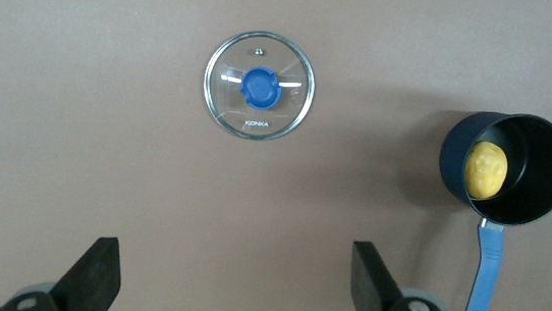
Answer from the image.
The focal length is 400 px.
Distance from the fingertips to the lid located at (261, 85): 16 in.
